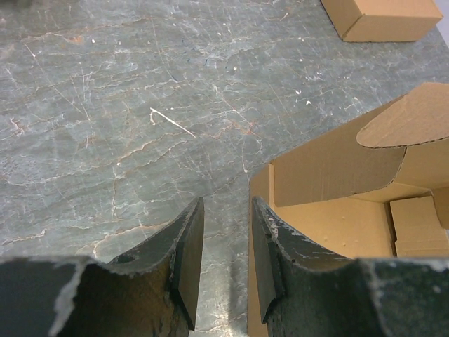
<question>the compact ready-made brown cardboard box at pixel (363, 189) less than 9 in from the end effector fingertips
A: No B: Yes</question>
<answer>B</answer>
